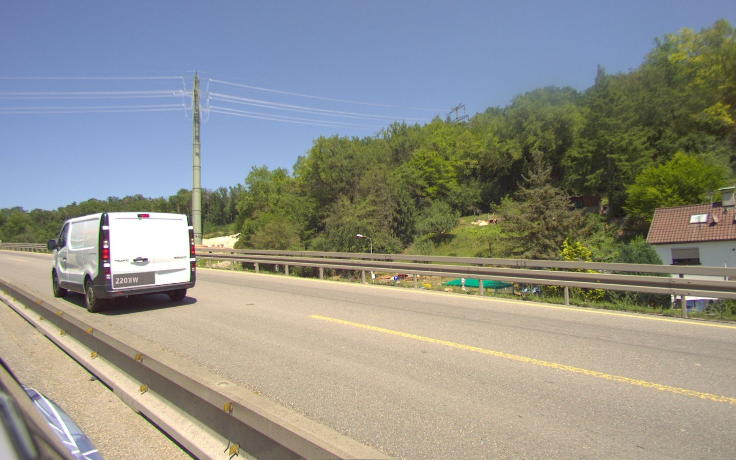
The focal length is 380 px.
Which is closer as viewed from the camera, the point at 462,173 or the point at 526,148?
the point at 526,148

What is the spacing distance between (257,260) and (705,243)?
32.4 meters

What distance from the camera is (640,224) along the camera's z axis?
140ft

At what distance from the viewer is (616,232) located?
145 ft

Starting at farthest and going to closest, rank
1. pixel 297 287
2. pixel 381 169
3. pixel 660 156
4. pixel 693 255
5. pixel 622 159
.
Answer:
pixel 381 169, pixel 660 156, pixel 622 159, pixel 693 255, pixel 297 287

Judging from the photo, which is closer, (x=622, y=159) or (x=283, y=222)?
(x=622, y=159)

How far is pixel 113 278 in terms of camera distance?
6.56 meters

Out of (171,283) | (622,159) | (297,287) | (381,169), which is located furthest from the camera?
(381,169)

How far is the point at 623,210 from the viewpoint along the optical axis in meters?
46.4

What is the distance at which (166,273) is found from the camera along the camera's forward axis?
6.42m

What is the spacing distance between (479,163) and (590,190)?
27741mm

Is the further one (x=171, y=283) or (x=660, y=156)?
(x=660, y=156)

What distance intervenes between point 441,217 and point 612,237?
23.0 meters

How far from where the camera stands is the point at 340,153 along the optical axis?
3011 inches

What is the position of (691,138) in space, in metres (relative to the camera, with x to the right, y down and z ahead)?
(41.56, -11.01, 48.27)

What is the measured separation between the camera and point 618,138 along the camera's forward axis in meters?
44.5

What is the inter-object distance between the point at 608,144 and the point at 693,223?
18.1 meters

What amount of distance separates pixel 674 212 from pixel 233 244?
37.7 metres

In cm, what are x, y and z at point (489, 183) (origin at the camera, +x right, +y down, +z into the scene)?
(2280, -793, 6875)

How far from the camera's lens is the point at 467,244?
56.4m

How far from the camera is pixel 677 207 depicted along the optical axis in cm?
3220

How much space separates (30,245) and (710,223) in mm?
65400

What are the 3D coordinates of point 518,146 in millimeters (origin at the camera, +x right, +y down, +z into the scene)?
(26275, -13565, 64579)
